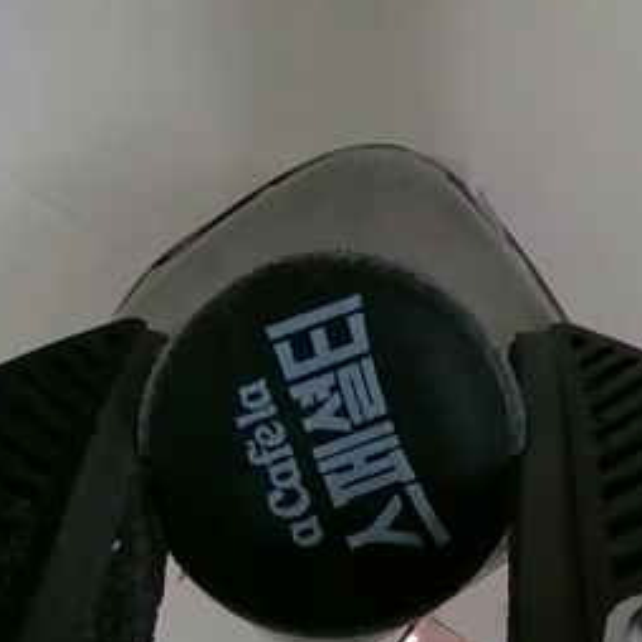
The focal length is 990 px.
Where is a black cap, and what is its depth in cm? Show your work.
Location: (332, 413)
Endpoints: (197, 581), (465, 313)
Span in the image = √((465 - 197)² + (581 - 313)²) = 379 px
Real span ≈ 4.0 cm
Distance = focal length · real span / span in the image = 990 · 4.0 / 379 = 10.4 cm
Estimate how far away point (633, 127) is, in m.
0.273
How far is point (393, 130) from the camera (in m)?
0.274
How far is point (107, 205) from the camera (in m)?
0.271
